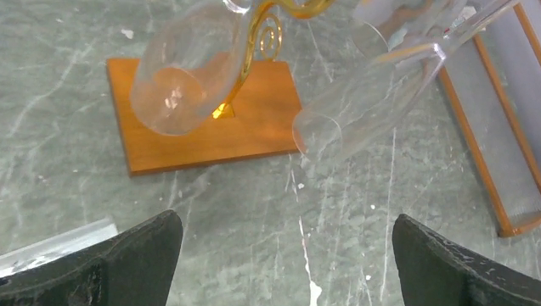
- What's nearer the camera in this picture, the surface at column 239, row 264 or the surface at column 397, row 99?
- The surface at column 397, row 99 is closer.
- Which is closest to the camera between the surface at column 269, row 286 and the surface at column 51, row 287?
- It's the surface at column 51, row 287.
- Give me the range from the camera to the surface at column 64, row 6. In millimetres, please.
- 400 mm or so.
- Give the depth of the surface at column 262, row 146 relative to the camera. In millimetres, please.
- Looks like 419 mm.
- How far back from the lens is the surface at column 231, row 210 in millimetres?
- 396 mm or so.
